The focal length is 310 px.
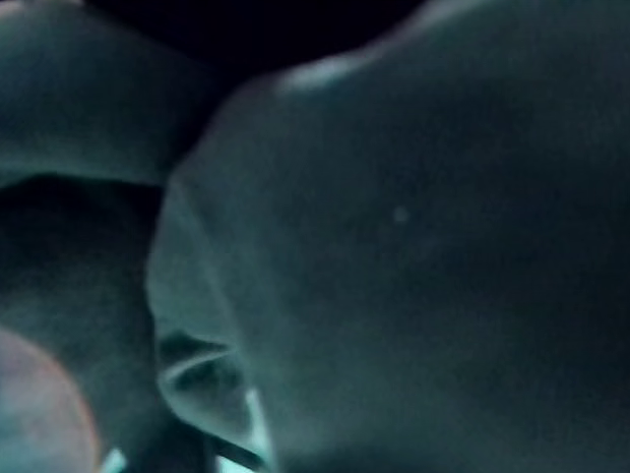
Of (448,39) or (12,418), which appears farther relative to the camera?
(12,418)

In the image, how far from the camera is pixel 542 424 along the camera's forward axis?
63mm

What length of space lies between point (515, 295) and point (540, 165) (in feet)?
0.090

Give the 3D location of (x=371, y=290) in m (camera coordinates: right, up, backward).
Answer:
(0.014, -0.013, -0.074)

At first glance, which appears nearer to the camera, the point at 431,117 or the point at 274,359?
the point at 431,117

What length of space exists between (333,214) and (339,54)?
33 millimetres

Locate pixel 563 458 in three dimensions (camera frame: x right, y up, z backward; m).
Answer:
(0.052, -0.046, -0.061)

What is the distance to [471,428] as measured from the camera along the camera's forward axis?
0.068 metres

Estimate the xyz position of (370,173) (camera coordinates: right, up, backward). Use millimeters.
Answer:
(13, 14, -71)

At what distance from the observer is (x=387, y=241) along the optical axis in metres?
0.072

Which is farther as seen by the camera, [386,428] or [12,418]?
[12,418]

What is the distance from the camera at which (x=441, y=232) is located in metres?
0.068

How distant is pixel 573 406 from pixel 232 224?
88mm

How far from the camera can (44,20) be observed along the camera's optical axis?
0.071 meters

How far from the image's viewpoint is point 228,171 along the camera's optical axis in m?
0.081

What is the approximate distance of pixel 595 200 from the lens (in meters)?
0.057

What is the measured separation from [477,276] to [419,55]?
0.048 meters

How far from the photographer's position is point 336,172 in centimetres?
7.3

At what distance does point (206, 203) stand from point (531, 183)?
0.253ft

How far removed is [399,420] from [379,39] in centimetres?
8.6

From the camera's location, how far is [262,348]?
86 millimetres
